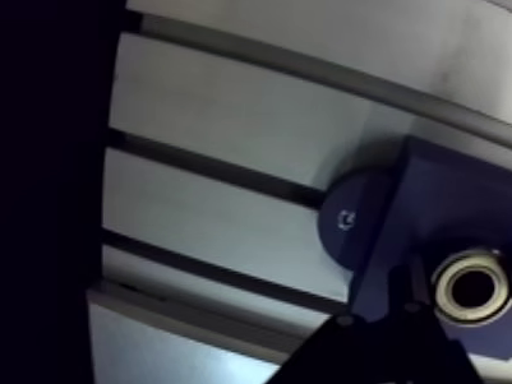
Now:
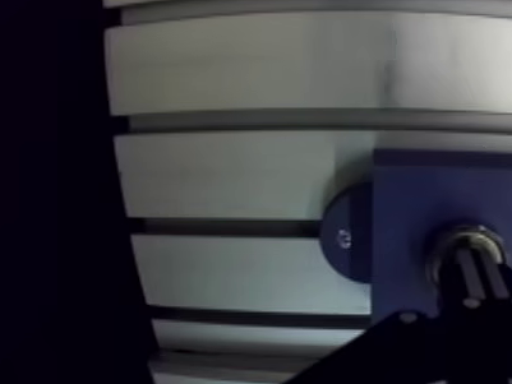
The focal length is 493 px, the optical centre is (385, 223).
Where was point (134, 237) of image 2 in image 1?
[109, 151]
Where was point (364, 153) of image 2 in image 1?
[395, 136]
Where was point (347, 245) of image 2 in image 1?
[347, 227]
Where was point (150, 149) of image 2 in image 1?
[157, 59]
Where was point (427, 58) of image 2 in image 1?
[496, 58]
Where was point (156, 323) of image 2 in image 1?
[105, 249]
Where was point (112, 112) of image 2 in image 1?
[128, 4]
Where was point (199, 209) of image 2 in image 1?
[193, 141]
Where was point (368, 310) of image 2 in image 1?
[344, 298]
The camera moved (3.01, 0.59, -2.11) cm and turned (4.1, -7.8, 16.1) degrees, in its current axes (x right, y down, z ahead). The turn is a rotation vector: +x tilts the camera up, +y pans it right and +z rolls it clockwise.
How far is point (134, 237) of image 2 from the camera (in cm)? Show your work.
Match in image 1: (109, 151)
Lens distortion: too large to triangulate
Depth by eye ~ 21.9 cm
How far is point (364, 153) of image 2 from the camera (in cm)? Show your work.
Match in image 1: (395, 136)
Lens distortion: small
With the camera's turn undone = (395, 136) rotated by (-4.1, 7.8, -16.1) degrees = (442, 162)
Disparity in x = 442 - 364 = 78 px
Pixels from centre = 442 - 385 = 57 px
Depth = (focal length * move right - pixels from centre * move ahead) / disparity = (493 * 3.01 - 57 * (-2.11)) / 78 = (1483.93 - (-120.27)) / 78 = 1604.2 / 78 = 20.6 cm
